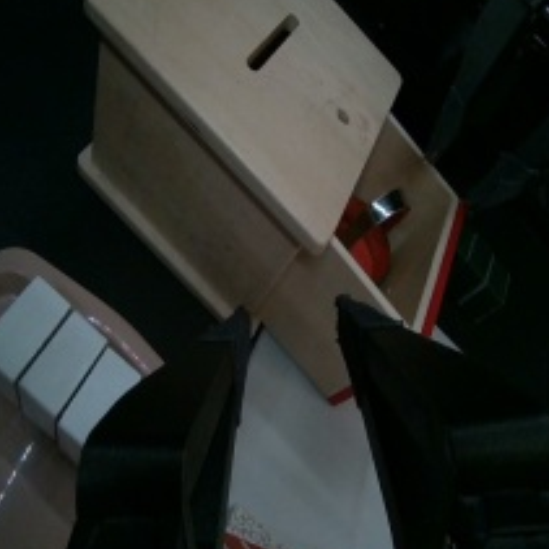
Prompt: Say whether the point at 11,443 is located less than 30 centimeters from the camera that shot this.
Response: Yes.

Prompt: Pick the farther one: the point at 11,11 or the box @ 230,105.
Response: The point at 11,11.

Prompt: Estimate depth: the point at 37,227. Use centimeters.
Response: Approximately 23.5 centimeters.

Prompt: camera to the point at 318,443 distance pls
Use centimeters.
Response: Approximately 26.7 centimeters.

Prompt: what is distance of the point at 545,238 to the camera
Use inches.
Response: Approximately 18.8 inches.

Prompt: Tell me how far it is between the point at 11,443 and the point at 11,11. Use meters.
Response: Approximately 0.217 meters.

